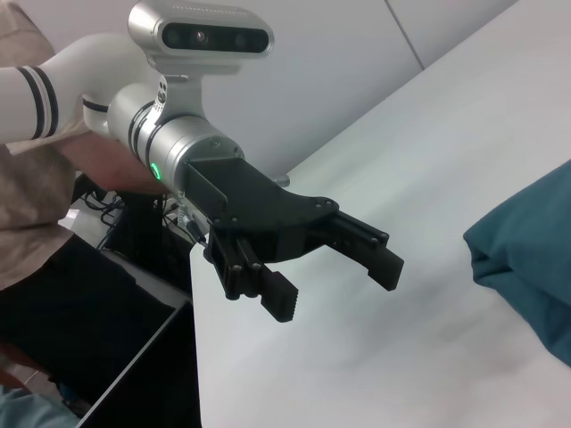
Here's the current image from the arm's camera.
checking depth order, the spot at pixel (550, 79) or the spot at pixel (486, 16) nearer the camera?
The spot at pixel (550, 79)
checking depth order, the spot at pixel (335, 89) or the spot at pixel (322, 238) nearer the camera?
The spot at pixel (322, 238)
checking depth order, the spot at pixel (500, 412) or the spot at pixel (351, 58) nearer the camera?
The spot at pixel (500, 412)
